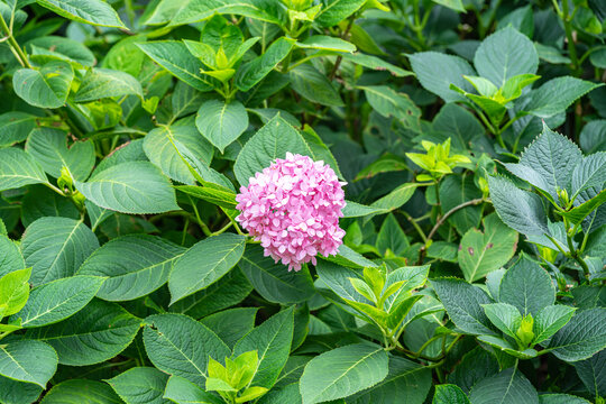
Q1. How far away does the large green leaf at pixel (90,333) sit from the point where this was shot (centimeters)?
A1. 116.8

Q2. Tell me if the point at (162,269) is nearer to the camera than 50 centimeters.
A2. no

Q3. Tell me if the point at (303,31) is farther away than the point at (302,205).
A3. yes

Q4. Give me the range from the camera to the point at (306,232). Give it in centimeters.
A4. 109.4

Q5. The large green leaf at pixel (90,333) to the point at (162,269), how far (centimeters)?
A5. 11.8

